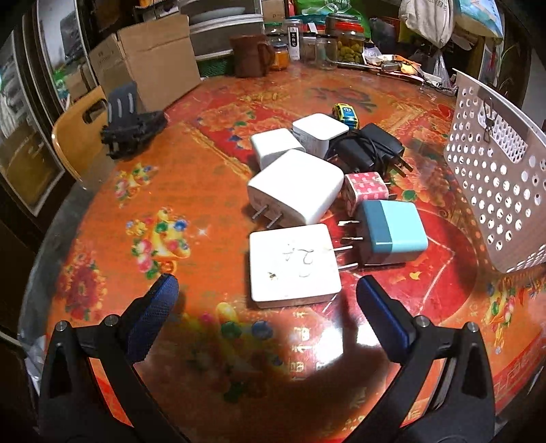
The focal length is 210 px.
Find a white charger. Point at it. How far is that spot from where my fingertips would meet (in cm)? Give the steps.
Where the fingertips would meet: pixel (268, 270), depth ≈ 13.1 cm
White charger: pixel (294, 191), depth ≈ 15.3 cm
Ahead = object depth - fingertip depth = 15.3 - 13.1 = 2.2 cm
Right of the fingertips ≈ 1.9 cm
Down from the fingertips ≈ -5.3 cm
Total distance = √(ahead² + right² + down²) = √(2.2² + 1.9² + (-5.3)²) = 6.0 cm
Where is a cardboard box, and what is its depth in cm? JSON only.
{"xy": [152, 54], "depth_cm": 28.6}
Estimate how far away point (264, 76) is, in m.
0.460
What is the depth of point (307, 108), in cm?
31.7
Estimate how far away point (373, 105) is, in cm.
32.3
